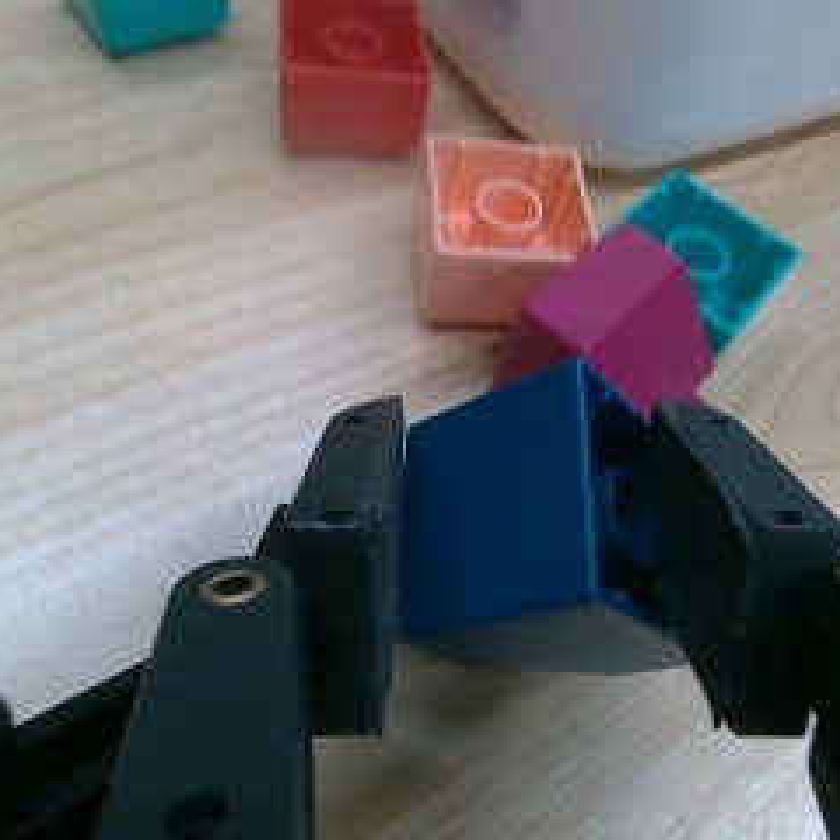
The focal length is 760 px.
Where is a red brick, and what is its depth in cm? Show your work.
Position in the image: (355, 71)
Edge pixels: (281, 78), (428, 78)
Apparent size = 428 - 281 = 147 px
Actual size ≈ 3.0 cm
Depth = focal length · actual size / apparent size = 760 · 3.0 / 147 = 15.5 cm
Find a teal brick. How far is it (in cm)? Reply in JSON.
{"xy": [715, 257], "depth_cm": 15.2}
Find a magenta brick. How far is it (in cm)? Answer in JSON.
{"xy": [621, 316], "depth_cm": 12.3}
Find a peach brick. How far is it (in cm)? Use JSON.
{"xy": [505, 229], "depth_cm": 14.2}
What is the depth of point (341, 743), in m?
0.112
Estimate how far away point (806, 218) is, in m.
0.197
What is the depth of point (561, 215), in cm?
15.3
